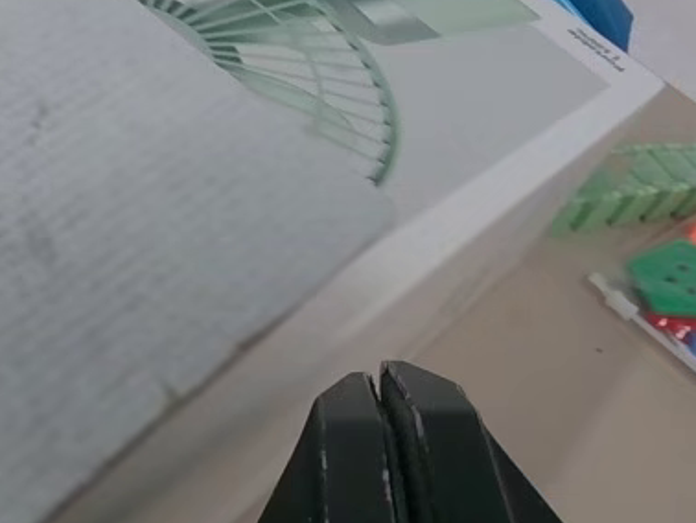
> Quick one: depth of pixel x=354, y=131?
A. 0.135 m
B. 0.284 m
A
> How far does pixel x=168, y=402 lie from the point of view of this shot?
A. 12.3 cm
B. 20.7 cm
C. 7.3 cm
C
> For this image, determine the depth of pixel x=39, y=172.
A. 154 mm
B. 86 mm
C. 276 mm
B
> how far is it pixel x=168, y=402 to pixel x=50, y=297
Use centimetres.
1.7 cm
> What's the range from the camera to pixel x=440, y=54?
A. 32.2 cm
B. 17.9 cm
B
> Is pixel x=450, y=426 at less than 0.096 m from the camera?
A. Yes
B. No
A
